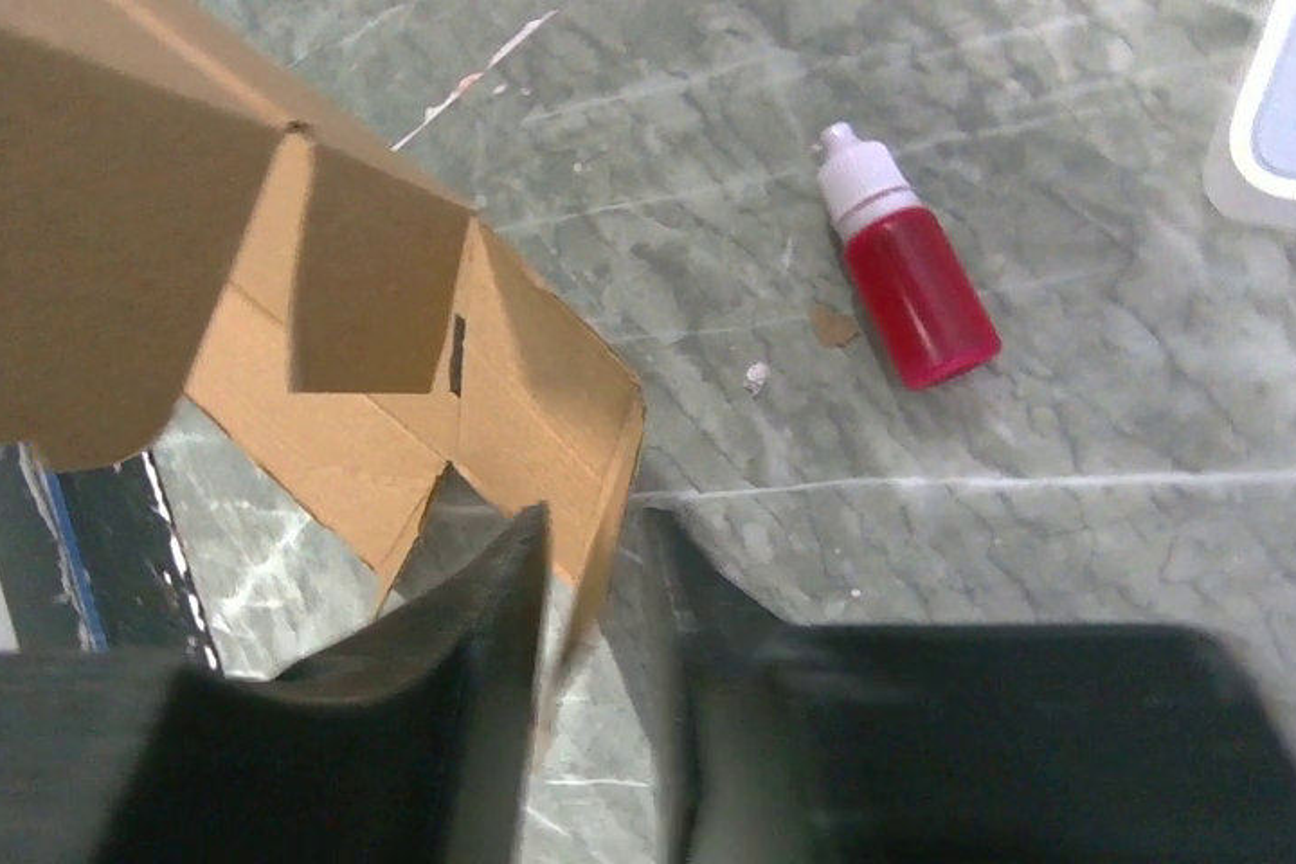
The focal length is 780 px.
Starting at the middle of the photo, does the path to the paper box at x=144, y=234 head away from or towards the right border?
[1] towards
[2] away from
[2]
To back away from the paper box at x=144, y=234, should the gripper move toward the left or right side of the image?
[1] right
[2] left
[1]
